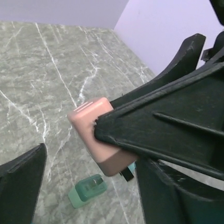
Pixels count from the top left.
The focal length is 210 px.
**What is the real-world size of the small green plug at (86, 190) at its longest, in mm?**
57

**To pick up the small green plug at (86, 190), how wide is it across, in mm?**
27

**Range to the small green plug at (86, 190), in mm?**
270

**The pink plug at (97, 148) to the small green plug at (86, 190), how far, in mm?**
169

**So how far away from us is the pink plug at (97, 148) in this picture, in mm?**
118

